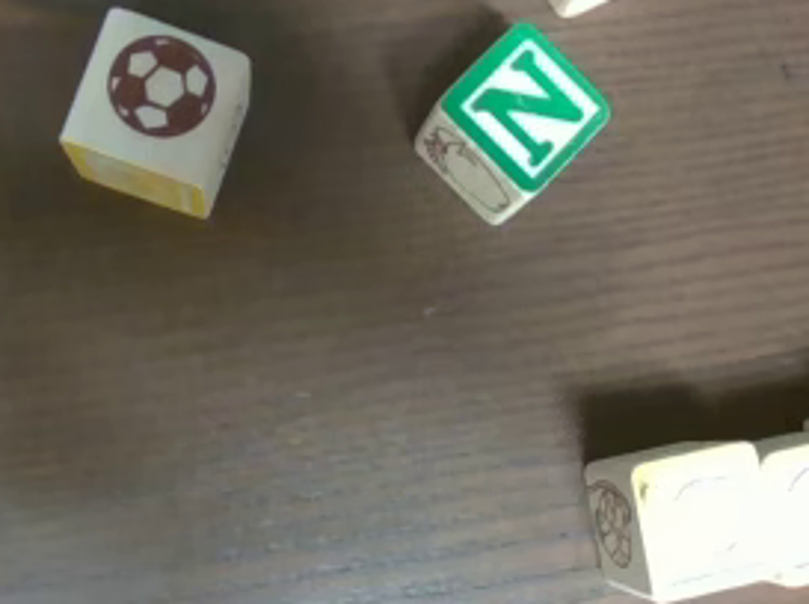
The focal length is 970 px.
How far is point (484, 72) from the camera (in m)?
0.207
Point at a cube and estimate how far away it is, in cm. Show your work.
Location: (158, 111)
Endpoints: (81, 85), (234, 140)
Size in the image = √((234 − 81)² + (140 − 85)²) = 163 px
Actual size ≈ 3.2 cm
Distance from the camera = focal length × actual size / size in the image = 970 × 3.2 / 163 = 19.0 cm
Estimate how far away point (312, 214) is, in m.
0.228
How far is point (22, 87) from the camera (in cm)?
21.9
